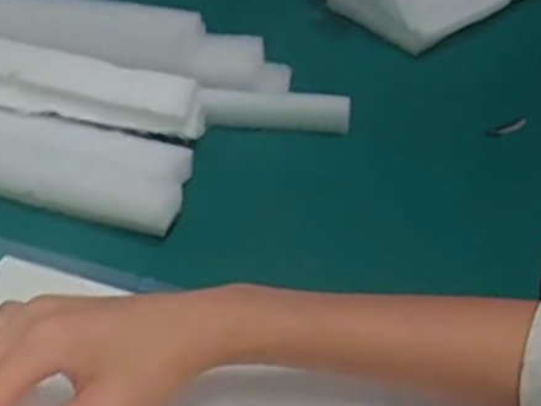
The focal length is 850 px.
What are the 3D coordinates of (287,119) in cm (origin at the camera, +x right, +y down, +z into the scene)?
(1.3, -6.0, 61.0)

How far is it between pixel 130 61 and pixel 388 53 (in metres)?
0.208

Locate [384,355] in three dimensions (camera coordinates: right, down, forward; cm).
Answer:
(5.1, 6.8, 37.6)

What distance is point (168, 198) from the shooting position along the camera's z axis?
531 mm

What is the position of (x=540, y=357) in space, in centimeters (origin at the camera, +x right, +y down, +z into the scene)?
(12.3, 7.0, 37.6)

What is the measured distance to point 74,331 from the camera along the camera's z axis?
34.9 cm

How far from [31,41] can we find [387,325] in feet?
1.121

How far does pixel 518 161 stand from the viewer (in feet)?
1.946

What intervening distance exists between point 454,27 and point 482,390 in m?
0.361

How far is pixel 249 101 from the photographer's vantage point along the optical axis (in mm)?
606

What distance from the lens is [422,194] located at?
602 mm

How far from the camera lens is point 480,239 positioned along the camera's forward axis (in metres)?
0.581

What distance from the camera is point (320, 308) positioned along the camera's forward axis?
1.254ft

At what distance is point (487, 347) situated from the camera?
0.386 metres

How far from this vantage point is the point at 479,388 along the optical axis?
39.0 cm
